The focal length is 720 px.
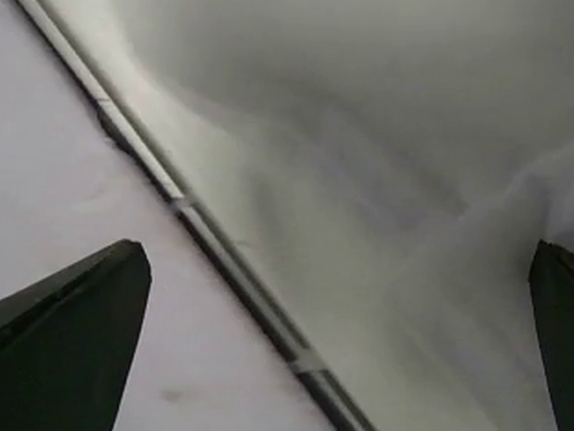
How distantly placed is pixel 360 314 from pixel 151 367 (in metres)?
0.115

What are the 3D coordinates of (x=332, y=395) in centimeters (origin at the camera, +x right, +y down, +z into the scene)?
(1.6, 5.9, 23.8)

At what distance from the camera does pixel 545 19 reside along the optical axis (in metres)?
0.125

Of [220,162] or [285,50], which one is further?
[220,162]

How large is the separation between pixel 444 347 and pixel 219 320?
0.260 ft

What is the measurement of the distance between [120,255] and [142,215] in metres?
0.095

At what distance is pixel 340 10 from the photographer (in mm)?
149

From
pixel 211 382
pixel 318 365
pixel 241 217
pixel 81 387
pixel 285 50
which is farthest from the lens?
pixel 211 382

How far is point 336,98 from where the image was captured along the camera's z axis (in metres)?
0.164

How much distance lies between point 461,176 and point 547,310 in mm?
37

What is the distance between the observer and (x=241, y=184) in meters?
0.201

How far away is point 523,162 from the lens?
14.6 centimetres

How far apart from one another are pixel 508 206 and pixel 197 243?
0.103 meters

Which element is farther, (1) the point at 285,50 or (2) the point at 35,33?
(2) the point at 35,33

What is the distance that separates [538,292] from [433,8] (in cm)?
6.2

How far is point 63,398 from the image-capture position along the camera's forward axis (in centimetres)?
11.3

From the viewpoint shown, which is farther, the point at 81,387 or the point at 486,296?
the point at 486,296

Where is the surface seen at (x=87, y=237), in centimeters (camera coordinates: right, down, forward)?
(-6.8, 0.7, 25.8)

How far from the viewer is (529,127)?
14.0 cm

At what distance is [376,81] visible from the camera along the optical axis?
15.5 centimetres

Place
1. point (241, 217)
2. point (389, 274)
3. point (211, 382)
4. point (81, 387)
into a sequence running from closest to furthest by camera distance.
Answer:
point (81, 387)
point (389, 274)
point (241, 217)
point (211, 382)

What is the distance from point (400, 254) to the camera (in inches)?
7.17

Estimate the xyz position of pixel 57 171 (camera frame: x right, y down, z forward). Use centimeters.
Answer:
(-7.4, -1.5, 24.3)
